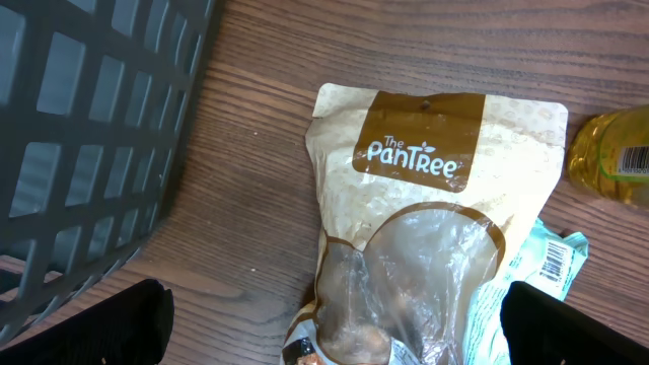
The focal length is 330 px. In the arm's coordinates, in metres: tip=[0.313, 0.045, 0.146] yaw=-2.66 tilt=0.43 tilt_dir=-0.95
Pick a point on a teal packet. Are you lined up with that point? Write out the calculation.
Teal packet: at (553, 259)
Going straight down, the gripper lands at: (335, 232)
Error right in the picture ≈ 0.143 m
Error up in the picture ≈ -0.018 m
Picture right, in the arm's axes = (cos(yaw), sin(yaw)) = (cos(-2.66), sin(-2.66)) = (-0.886, -0.463)
Picture up, in the arm's axes = (-sin(yaw), cos(yaw)) = (0.463, -0.886)
Move = error right × picture right + error up × picture up = 0.143 × (-0.886, -0.463) + (-0.018) × (0.463, -0.886) = (-0.135, -0.050) m
Goal = tip + move = (0.313, 0.045) + (-0.135, -0.050) = (0.178, -0.005) m
Length of the move = √((-0.135)² + (-0.050)²) = 0.144 m
Lined up (within 0.02 m)? 0.144 ≥ 0.02, so no
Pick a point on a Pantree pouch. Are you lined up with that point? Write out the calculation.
Pantree pouch: at (435, 213)
Going straight down, the gripper lands at: (335, 232)
Error right in the picture ≈ 0.059 m
Error up in the picture ≈ 0.013 m
Picture right, in the arm's axes = (cos(yaw), sin(yaw)) = (cos(-2.66), sin(-2.66)) = (-0.886, -0.463)
Picture up, in the arm's axes = (-sin(yaw), cos(yaw)) = (0.463, -0.886)
Move = error right × picture right + error up × picture up = 0.059 × (-0.886, -0.463) + 0.013 × (0.463, -0.886) = (-0.046, -0.039) m
Goal = tip + move = (0.313, 0.045) + (-0.046, -0.039) = (0.267, 0.006) m
Length of the move = √((-0.046)² + (-0.039)²) = 0.060 m
Lined up (within 0.02 m)? 0.060 ≥ 0.02, so no
